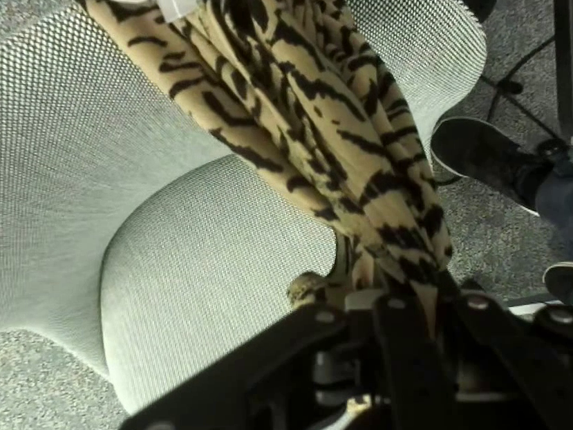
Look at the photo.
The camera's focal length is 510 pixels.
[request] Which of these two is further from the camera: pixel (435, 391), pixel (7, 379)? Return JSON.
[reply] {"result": "pixel (7, 379)"}
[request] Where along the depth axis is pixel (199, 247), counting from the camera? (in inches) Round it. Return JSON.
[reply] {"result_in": 23}
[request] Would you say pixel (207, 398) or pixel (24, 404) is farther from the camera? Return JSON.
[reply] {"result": "pixel (24, 404)"}
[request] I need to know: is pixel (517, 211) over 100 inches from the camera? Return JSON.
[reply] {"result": false}
